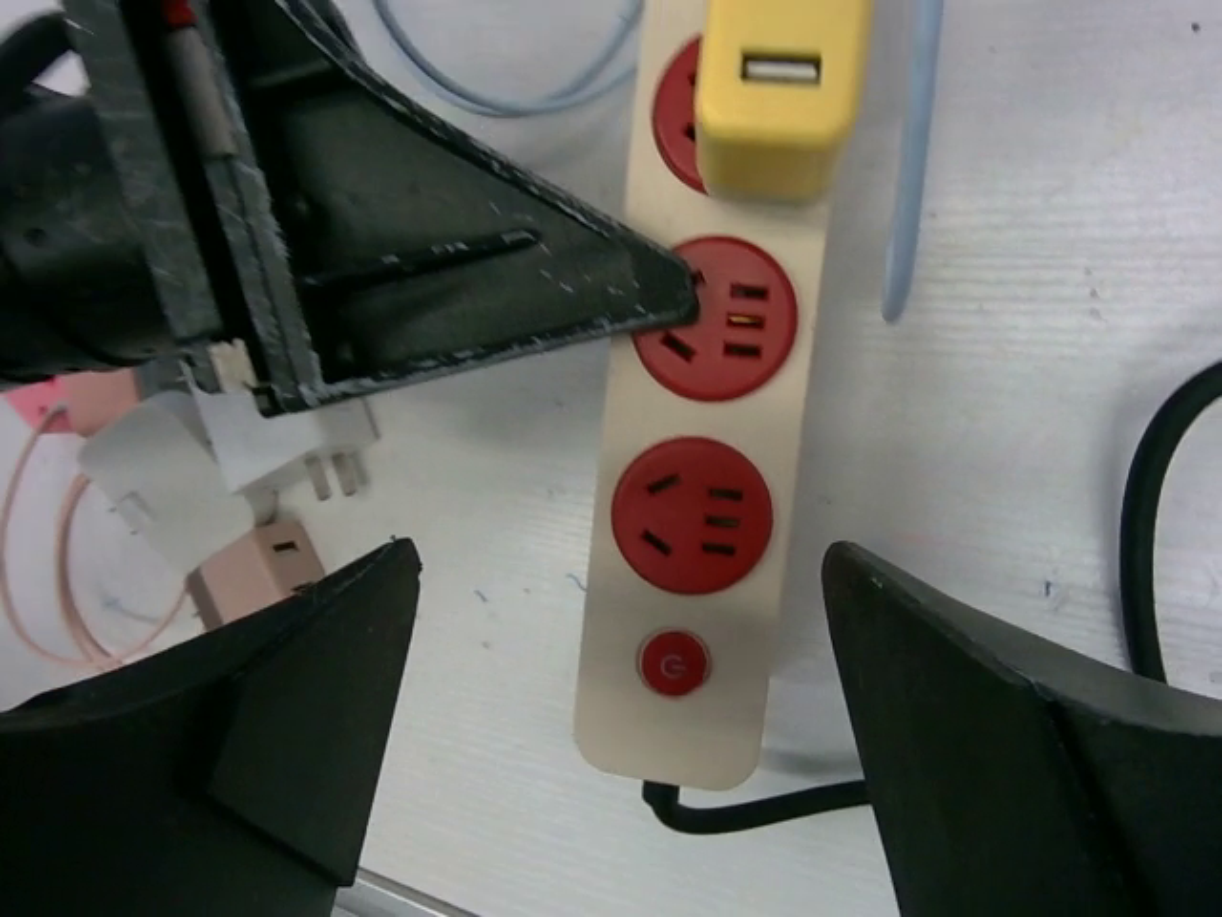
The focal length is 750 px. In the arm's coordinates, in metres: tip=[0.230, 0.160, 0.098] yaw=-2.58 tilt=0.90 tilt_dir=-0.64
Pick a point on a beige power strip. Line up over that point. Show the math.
Beige power strip: pixel (715, 478)
Going straight down, the gripper lands at: (652, 548)
Gap right in the picture ≈ 0.014 m
Gap up in the picture ≈ 0.016 m
Picture right, in the arm's axes = (cos(yaw), sin(yaw)) = (cos(-2.58), sin(-2.58)) = (-0.846, -0.533)
Picture up, in the arm's axes = (-sin(yaw), cos(yaw)) = (0.533, -0.846)
Move = gap right × picture right + gap up × picture up = 0.014 × (-0.846, -0.533) + 0.016 × (0.533, -0.846) = (-0.003, -0.021) m
New position = tip + move = (0.230, 0.160) + (-0.003, -0.021) = (0.227, 0.139) m
Length of the move = √((-0.003)² + (-0.021)²) = 0.021 m
Lined up before moving (within 0.02 m)? 0.021 ≥ 0.02, so no
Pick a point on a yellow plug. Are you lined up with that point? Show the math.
Yellow plug: pixel (774, 96)
Going straight down, the gripper lands at: (652, 548)
Gap right in the picture ≈ 0.033 m
Gap up in the picture ≈ 0.079 m
Picture right, in the arm's axes = (cos(yaw), sin(yaw)) = (cos(-2.58), sin(-2.58)) = (-0.846, -0.533)
Picture up, in the arm's axes = (-sin(yaw), cos(yaw)) = (0.533, -0.846)
Move = gap right × picture right + gap up × picture up = 0.033 × (-0.846, -0.533) + 0.079 × (0.533, -0.846) = (0.014, -0.084) m
New position = tip + move = (0.230, 0.160) + (0.014, -0.084) = (0.244, 0.076) m
Length of the move = √(0.014² + (-0.084)²) = 0.085 m
Lined up (within 0.02 m)? 0.085 ≥ 0.02, so no
